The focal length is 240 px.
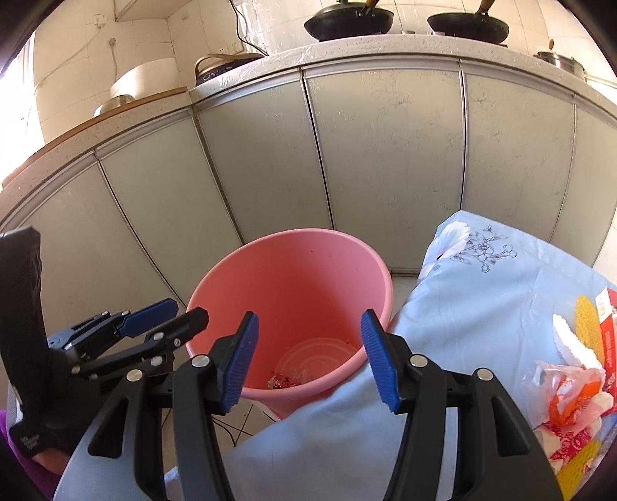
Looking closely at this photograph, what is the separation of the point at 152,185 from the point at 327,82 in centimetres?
52.2

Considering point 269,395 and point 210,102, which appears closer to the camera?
point 269,395

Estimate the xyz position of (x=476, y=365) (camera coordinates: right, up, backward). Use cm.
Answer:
(13.3, -8.8, -13.9)

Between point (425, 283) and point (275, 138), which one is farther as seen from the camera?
point (275, 138)

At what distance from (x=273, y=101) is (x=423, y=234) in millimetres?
581

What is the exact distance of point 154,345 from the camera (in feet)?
0.35

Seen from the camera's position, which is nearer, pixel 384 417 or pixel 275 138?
pixel 384 417

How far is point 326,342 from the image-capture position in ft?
1.35

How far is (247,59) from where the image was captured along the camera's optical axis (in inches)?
24.55

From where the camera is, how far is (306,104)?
0.52m

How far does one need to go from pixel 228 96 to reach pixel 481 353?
0.77 m

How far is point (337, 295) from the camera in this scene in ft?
1.14

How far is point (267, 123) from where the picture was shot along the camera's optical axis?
58.5cm

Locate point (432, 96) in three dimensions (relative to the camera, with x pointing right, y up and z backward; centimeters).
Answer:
(28.9, 37.1, -41.1)

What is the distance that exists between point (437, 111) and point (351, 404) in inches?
23.56

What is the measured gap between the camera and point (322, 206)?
716mm

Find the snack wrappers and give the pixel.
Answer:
(571, 409)

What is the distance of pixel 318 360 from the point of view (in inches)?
15.49
